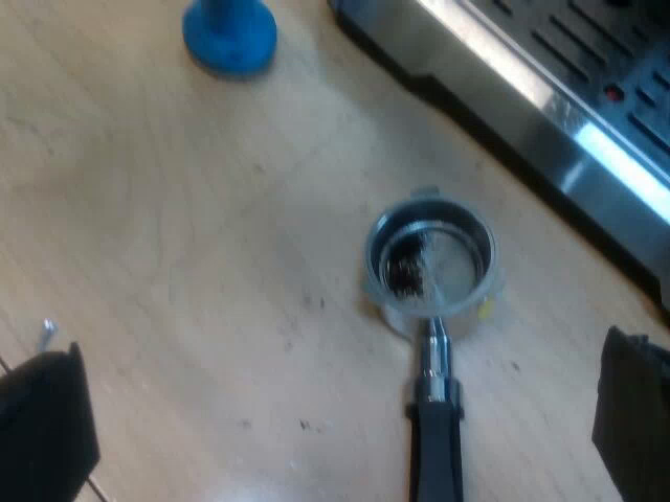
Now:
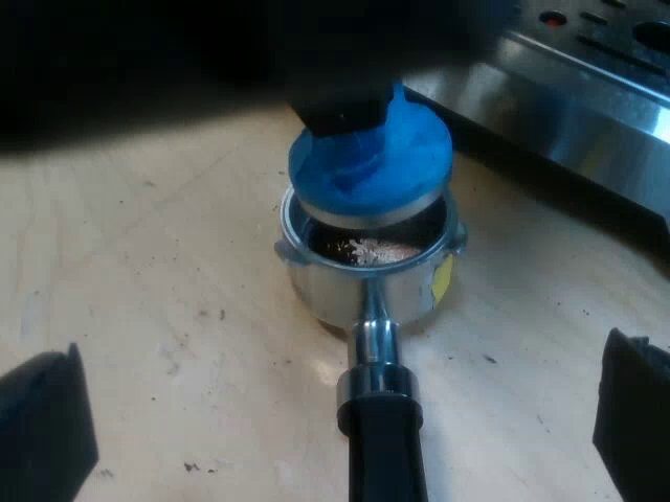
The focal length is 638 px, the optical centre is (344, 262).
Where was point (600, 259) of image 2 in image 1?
[606, 293]
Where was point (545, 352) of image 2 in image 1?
[555, 365]
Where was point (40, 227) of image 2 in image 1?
[170, 200]
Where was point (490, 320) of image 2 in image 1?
[520, 334]
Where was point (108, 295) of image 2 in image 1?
[233, 274]
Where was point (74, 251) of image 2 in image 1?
[202, 228]
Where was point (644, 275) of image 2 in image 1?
[635, 311]
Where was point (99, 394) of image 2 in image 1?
[234, 359]
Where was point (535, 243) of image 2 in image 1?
[561, 271]
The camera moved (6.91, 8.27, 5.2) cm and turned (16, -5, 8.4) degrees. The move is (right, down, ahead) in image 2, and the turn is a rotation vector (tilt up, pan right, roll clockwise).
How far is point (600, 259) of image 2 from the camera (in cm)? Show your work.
In image 1: (606, 293)
Lens distortion: small
With the camera's turn undone = (606, 293) rotated by (-16, 5, -8.4) degrees = (704, 436)
Parallax in y = 436 − 259 = 177 px
Pixels from centre = 436 − 262 = 174 px
Depth = (focal length × move down − pixels from centre × move ahead) ÷ parallax = (638 × 8.27 − 174 × 5.2) ÷ 177 = (5276.26 − 904.8) ÷ 177 = 4371.46 ÷ 177 = 24.7 cm
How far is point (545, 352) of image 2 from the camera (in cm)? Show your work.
In image 1: (555, 365)
Lens distortion: small
With the camera's turn undone = (555, 365) rotated by (-16, 5, -8.4) degrees = (669, 527)
Parallax in y = 527 − 352 = 175 px
Pixels from centre = 527 − 262 = 265 px
Depth = (focal length × move down − pixels from centre × move ahead) ÷ parallax = (638 × 8.27 − 265 × 5.2) ÷ 175 = (5276.26 − 1378) ÷ 175 = 3898.26 ÷ 175 = 22.3 cm
